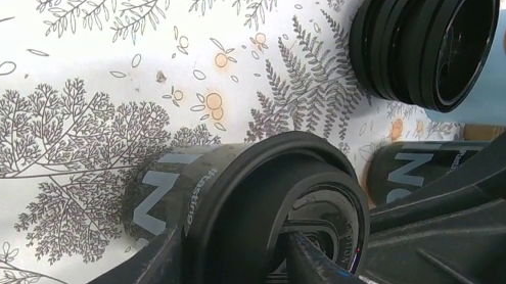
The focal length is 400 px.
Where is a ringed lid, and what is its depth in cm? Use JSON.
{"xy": [424, 39], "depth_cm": 24.8}
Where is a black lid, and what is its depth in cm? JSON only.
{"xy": [256, 249], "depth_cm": 13.2}
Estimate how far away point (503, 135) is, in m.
0.208
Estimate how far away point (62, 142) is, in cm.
18.8
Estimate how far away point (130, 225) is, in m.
0.218
